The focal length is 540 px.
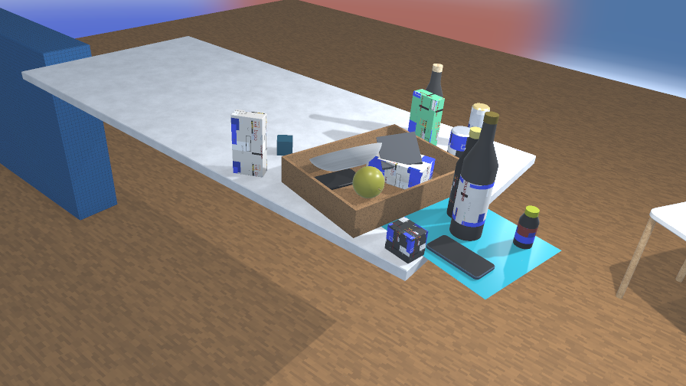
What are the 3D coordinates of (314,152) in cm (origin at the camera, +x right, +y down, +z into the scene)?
(-7.7, -10.9, 144.9)

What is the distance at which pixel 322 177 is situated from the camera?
4.742ft

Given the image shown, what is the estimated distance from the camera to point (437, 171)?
4.994ft

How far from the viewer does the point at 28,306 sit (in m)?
2.159

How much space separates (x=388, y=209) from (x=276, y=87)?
3.033 feet

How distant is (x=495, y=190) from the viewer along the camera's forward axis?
1.472 metres

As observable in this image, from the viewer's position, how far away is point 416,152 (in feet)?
4.717

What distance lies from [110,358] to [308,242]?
101.9 centimetres

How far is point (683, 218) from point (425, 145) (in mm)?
1337

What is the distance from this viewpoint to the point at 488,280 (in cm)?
114.2

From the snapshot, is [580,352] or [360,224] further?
[580,352]

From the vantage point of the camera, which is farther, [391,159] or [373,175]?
[391,159]

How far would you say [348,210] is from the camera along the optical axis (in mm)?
1223

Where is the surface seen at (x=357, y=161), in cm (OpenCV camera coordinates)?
(3.5, -7.6, 133.0)

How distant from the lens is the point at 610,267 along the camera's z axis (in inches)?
103.98

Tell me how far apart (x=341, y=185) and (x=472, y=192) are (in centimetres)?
36.4

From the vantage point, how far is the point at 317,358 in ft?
6.673

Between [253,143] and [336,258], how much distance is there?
1254mm

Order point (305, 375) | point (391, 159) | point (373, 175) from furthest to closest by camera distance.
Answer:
point (305, 375), point (391, 159), point (373, 175)

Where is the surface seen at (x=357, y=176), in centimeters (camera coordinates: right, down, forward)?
(3.7, -4.1, 134.7)

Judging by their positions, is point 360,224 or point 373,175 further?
point 373,175

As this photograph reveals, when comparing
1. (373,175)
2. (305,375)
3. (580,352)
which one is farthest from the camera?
(580,352)

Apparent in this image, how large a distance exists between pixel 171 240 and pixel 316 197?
1.494 metres
